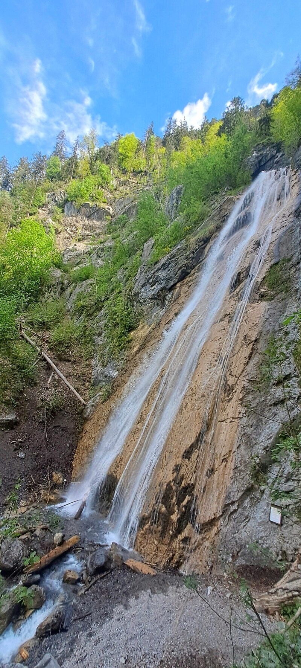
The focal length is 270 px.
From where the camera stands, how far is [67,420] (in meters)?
9.38

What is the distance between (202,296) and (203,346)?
2696mm

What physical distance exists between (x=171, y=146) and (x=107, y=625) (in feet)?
159

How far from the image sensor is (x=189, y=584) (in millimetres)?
2609

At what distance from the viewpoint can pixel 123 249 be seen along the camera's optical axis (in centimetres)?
1683

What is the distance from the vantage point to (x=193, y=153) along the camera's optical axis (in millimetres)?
22703

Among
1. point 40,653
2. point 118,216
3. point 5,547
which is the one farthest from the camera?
point 118,216

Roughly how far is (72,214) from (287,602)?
3511cm

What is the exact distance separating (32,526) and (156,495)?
8.72 ft

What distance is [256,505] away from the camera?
4035 mm

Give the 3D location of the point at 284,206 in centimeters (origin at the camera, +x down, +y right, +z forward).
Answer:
(-418, 440, 880)

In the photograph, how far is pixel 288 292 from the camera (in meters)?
5.94

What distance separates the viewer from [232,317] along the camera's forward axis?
684 centimetres

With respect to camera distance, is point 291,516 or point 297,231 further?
point 297,231

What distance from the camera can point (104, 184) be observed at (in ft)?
120

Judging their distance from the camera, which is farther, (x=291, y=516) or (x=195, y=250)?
(x=195, y=250)

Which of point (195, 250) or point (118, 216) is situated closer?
point (195, 250)

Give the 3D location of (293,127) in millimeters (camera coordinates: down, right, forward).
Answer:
(-9379, 6477, 12164)

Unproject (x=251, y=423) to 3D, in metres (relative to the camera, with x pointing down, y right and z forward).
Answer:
(1.55, 1.76, 4.66)

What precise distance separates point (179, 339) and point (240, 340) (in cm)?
258

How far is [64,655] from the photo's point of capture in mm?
2973

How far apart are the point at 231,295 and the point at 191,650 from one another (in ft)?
22.3

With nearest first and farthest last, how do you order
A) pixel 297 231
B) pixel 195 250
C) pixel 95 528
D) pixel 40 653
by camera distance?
1. pixel 40 653
2. pixel 95 528
3. pixel 297 231
4. pixel 195 250
